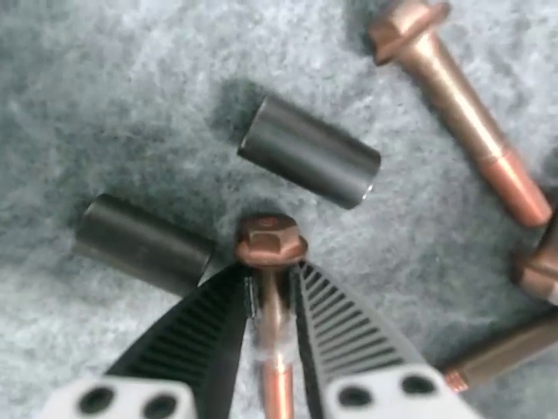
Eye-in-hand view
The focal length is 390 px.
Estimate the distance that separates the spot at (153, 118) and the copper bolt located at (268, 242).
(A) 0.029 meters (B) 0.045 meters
(B) 0.045 meters
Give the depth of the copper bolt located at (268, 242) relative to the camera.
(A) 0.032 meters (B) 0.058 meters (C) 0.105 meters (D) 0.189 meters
(C) 0.105 meters
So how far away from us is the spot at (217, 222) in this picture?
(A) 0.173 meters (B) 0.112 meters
(B) 0.112 meters
